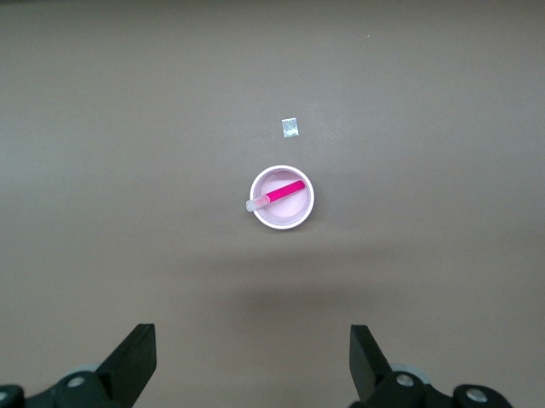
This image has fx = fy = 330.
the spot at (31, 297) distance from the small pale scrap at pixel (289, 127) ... 554 millimeters
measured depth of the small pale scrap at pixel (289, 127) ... 536 millimeters
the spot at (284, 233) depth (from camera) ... 555 millimeters
